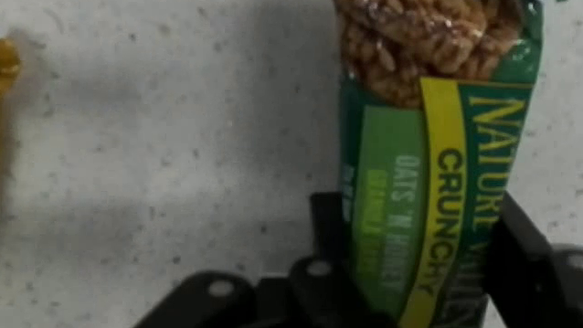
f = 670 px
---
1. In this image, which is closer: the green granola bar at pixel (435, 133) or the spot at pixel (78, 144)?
green granola bar at pixel (435, 133)
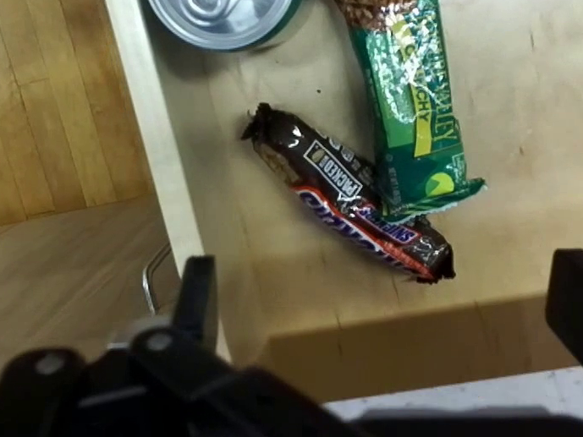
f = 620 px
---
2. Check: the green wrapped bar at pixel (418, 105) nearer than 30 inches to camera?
yes
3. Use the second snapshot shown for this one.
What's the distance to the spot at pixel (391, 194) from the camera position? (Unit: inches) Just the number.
11.6
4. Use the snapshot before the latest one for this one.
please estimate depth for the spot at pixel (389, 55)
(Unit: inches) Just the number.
5.0
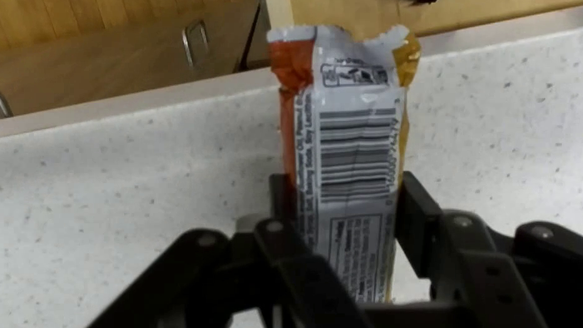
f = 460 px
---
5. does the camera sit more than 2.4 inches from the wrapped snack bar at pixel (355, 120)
yes
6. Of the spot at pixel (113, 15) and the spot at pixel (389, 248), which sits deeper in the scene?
spot at pixel (113, 15)
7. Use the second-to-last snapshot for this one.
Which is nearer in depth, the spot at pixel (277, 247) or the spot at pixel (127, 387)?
spot at pixel (127, 387)
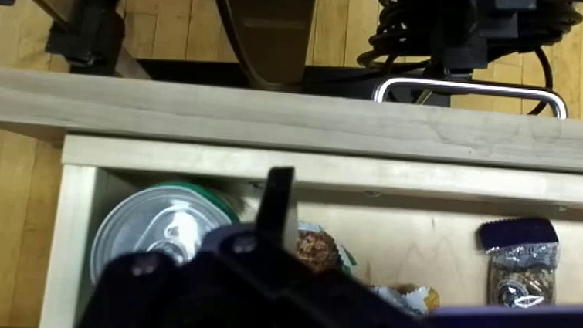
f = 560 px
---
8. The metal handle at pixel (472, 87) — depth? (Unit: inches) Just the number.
11.5
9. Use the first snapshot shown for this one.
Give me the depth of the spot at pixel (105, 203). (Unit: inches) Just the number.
7.2
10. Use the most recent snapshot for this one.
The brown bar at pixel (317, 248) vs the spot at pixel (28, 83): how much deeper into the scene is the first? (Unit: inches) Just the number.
3.4
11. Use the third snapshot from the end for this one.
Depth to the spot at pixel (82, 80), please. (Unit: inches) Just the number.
40.4
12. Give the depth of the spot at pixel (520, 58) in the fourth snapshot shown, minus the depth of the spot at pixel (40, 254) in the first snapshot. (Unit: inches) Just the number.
33.8
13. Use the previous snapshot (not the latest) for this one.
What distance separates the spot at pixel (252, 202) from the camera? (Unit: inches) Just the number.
8.3
